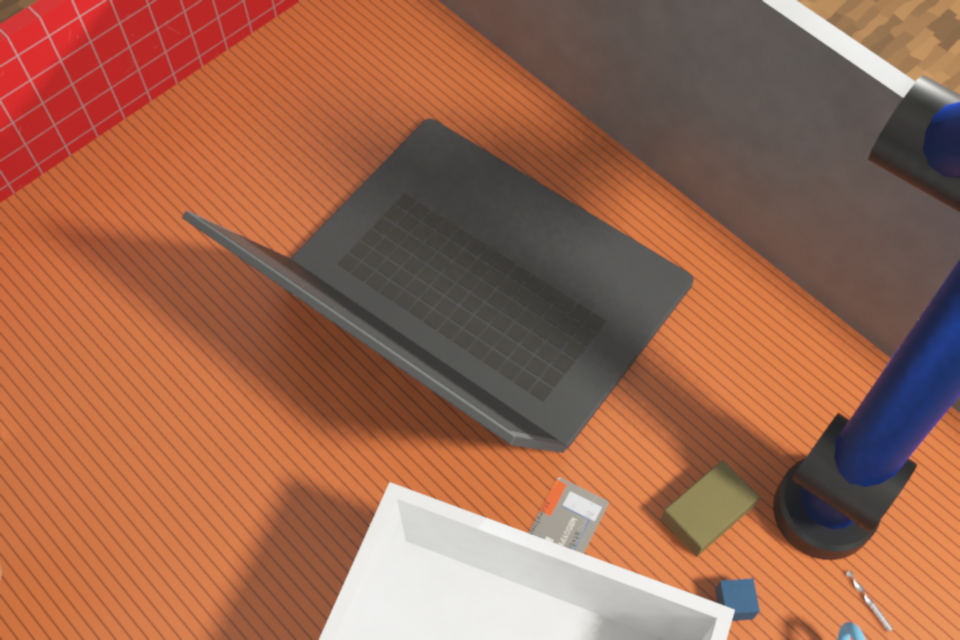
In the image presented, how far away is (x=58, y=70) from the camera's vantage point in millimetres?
1195

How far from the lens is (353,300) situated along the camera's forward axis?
118.4 cm

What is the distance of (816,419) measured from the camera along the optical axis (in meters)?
1.13

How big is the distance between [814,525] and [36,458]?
737 millimetres

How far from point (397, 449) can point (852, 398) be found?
0.45 m

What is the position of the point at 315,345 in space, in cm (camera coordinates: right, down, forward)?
(-16.7, 2.6, 117.3)

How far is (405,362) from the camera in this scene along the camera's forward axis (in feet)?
3.05

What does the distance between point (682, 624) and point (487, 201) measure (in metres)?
0.50

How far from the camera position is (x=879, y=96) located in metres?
0.94

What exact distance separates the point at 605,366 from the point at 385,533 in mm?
300

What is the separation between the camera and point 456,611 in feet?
3.41

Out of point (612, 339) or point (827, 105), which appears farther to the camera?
point (612, 339)

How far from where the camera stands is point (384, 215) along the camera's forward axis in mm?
1232

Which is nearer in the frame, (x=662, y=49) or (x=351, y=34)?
(x=662, y=49)

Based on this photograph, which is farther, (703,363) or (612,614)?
(703,363)

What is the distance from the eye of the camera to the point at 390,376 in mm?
1156

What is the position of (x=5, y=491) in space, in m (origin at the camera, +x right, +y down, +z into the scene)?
(-0.453, 0.164, 1.101)
